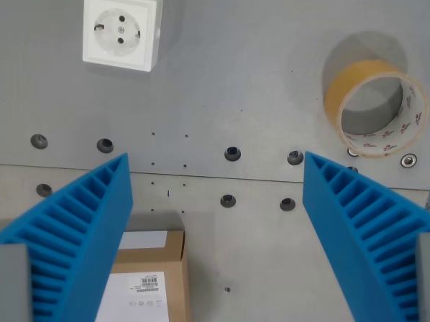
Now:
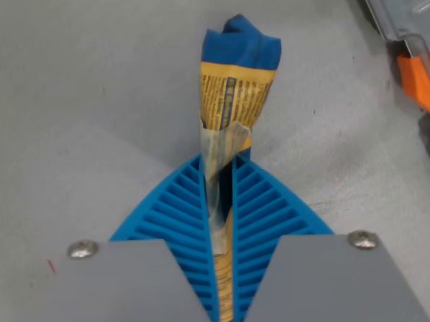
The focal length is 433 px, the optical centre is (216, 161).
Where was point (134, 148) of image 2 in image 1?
out of view
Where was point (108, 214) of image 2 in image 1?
out of view
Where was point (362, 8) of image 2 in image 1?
out of view
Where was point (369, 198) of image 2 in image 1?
out of view
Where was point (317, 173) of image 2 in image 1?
out of view
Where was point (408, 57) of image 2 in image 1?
out of view
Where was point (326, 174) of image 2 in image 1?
out of view
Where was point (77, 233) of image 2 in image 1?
out of view
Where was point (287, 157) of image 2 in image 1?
out of view
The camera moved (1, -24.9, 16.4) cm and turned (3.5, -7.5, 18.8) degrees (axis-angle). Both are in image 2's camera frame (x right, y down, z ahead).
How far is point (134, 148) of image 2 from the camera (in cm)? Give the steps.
Same point in image 1: out of view, so can't triangulate
Depth by eye ≈ 20.9 cm
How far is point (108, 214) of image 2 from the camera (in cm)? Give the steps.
Same point in image 1: out of view, so can't triangulate
Depth by eye ≈ 22.2 cm
